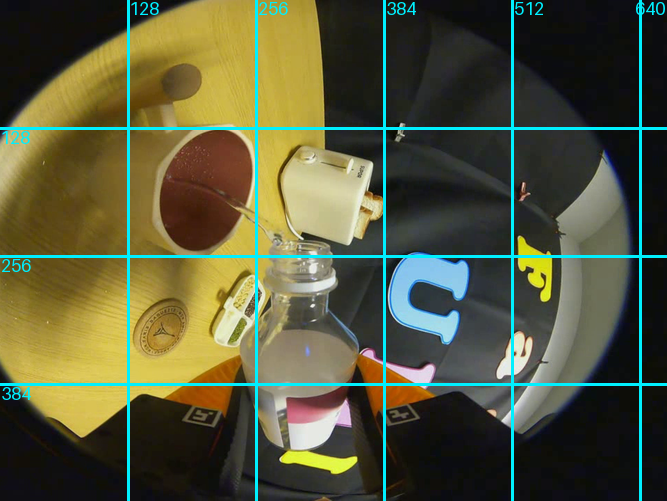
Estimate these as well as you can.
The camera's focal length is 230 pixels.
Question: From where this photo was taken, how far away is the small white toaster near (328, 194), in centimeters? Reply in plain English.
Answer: Close to 38.0 cm.

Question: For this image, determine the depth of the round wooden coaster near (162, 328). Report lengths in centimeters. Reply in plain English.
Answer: Looks like 19.0 cm.

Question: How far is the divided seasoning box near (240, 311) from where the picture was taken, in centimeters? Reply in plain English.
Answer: Roughly 35.2 cm from the viewpoint.

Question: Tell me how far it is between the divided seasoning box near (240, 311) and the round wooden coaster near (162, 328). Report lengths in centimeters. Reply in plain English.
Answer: Estimated: 16.7 cm.

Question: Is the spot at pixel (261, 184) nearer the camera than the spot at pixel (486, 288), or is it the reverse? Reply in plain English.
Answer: the spot at pixel (261, 184)

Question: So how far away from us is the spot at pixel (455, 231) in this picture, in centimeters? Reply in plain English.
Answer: About 80.0 cm from the camera.

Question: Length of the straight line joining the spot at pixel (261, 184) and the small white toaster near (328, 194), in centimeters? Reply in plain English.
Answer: Roughly 11.8 cm.

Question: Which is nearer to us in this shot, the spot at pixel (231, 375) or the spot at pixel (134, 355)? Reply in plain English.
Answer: The spot at pixel (231, 375) sits closer.

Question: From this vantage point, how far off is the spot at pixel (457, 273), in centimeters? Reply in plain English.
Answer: Around 73.6 cm.

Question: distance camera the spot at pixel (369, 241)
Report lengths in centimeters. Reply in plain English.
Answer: Estimated at 75.2 cm.

